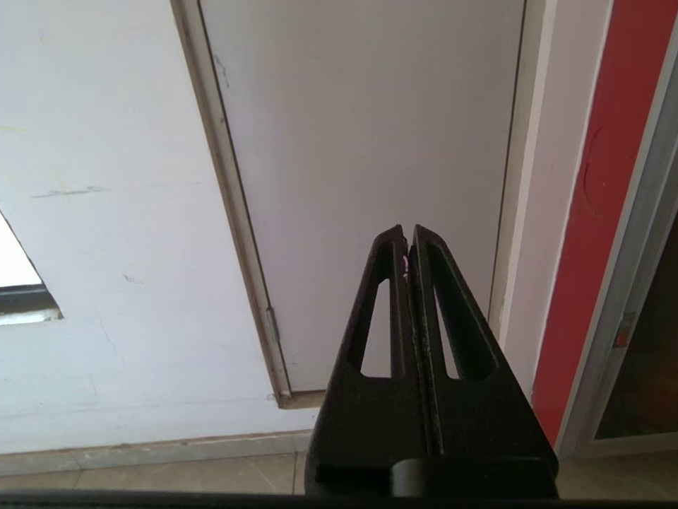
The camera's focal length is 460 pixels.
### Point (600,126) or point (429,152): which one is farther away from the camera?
point (429,152)

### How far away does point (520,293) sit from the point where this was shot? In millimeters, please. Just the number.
1016

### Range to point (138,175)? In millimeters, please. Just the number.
922

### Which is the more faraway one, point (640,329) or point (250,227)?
point (250,227)

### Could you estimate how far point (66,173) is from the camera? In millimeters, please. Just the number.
927

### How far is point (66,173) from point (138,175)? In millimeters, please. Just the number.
141

